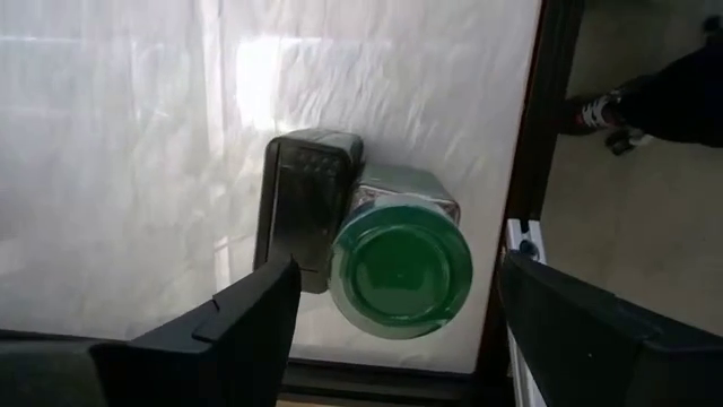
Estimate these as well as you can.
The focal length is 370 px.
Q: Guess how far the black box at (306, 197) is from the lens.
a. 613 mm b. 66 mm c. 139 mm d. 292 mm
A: c.
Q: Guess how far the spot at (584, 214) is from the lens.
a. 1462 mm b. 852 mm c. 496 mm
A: b.
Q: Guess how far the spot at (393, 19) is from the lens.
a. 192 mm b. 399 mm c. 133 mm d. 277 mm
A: a.
